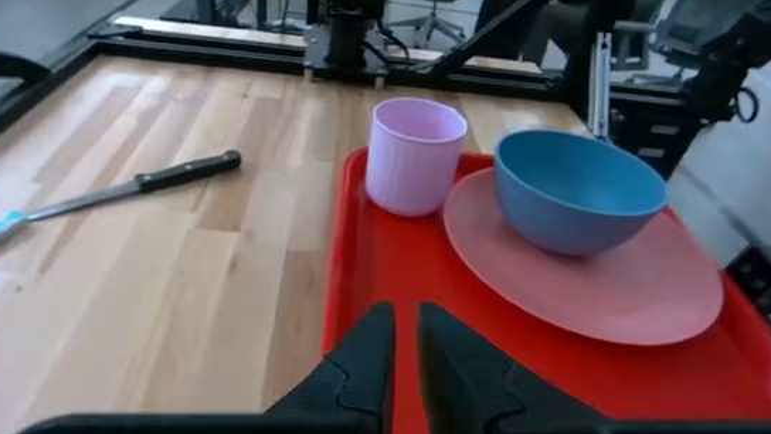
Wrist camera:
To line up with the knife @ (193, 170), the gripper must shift left.
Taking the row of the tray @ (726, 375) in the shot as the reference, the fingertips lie above it.
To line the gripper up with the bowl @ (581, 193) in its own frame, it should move 0.21 meters to the right and 0.06 meters down.
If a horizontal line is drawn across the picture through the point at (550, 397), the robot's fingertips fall above it.
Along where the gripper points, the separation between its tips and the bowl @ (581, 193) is 0.37 meters.
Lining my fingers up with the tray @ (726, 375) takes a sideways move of 0.27 meters to the right.
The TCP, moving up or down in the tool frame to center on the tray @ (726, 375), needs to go 0.16 meters down.
